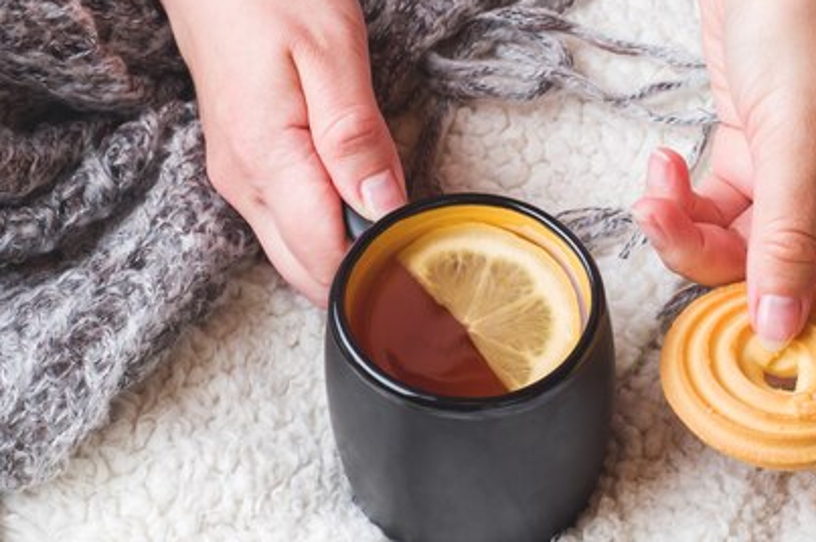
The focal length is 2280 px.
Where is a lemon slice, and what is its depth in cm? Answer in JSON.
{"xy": [501, 296], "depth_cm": 65.8}
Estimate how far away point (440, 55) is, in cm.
78.4
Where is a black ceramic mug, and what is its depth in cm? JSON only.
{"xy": [468, 441], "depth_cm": 63.7}
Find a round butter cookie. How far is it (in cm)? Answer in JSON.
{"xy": [776, 383], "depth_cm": 69.6}
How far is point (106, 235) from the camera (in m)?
0.744
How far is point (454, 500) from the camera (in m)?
0.669
